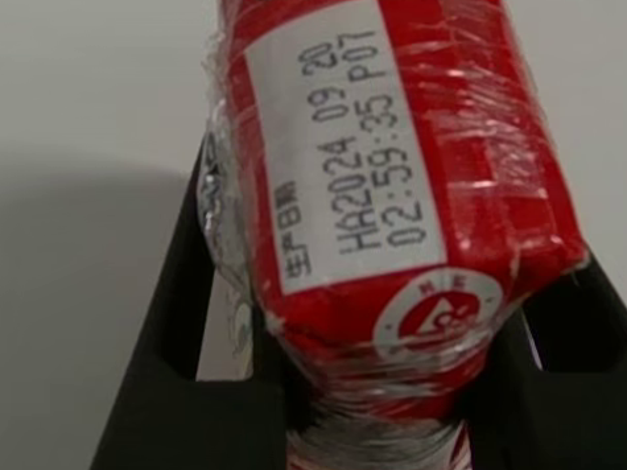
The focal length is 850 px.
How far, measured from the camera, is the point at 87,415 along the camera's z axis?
0.525 ft

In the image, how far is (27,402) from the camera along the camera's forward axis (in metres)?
0.161

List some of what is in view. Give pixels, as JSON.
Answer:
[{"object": "milk", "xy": [383, 111]}]

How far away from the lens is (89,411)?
16.1 centimetres

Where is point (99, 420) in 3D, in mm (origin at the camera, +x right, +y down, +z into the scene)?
(-40, 34, 160)

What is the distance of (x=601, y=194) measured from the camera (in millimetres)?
182

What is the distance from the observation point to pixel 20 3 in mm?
206

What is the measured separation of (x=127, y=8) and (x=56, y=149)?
1.68 inches

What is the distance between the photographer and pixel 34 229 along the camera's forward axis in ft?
0.583

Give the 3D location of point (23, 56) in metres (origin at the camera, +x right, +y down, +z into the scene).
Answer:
(-0.069, -0.043, 0.198)

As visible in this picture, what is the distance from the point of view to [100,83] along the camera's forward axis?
0.195 metres

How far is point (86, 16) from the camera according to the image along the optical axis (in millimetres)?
204
